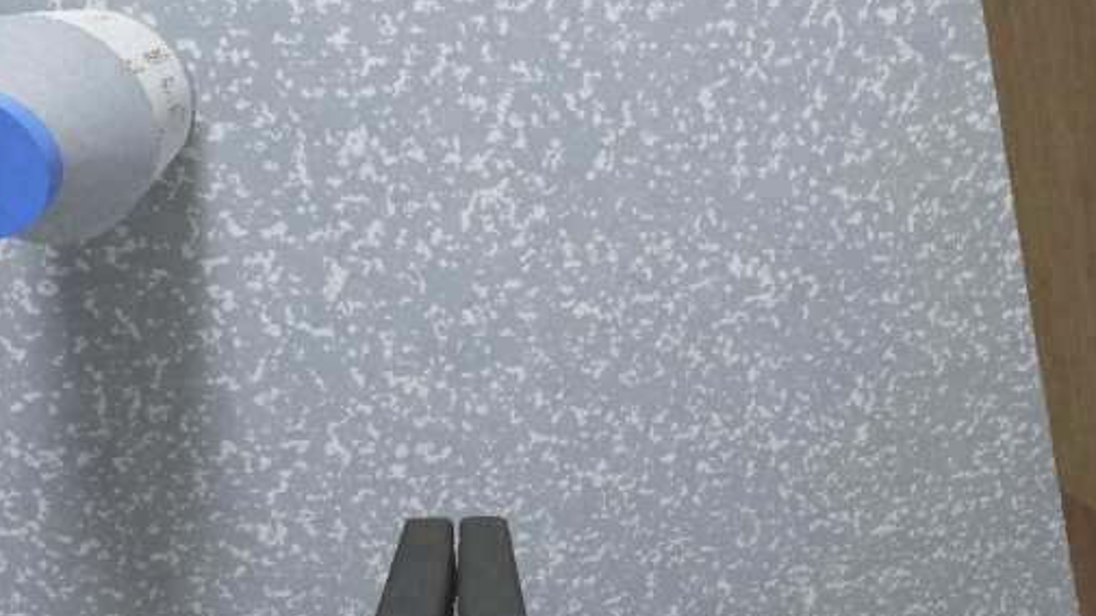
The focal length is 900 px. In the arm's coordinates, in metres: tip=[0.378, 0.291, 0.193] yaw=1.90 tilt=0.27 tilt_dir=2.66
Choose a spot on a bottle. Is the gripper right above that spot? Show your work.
Bottle: pixel (44, 124)
Spot straight below the gripper: (370, 227)
Offset right in the image: about -0.075 m
Offset up in the image: about 0.062 m
Image right, in the arm's axes = (cos(yaw), sin(yaw)) = (cos(1.90), sin(1.90)) = (-0.323, 0.946)
Image up, in the arm's axes = (-sin(yaw), cos(yaw)) = (-0.946, -0.323)
Move = offset right * image right + offset up * image up = -0.075 * (-0.323, 0.946) + 0.062 * (-0.946, -0.323) = (-0.034, -0.091) m
Goal = tip + move = (0.378, 0.291) + (-0.034, -0.091) = (0.344, 0.200) m
Length of the move = sqrt((-0.034)^2 + (-0.091)^2) = 0.097 m
Lined up (within 0.02 m)? 0.097 >= 0.02, so no
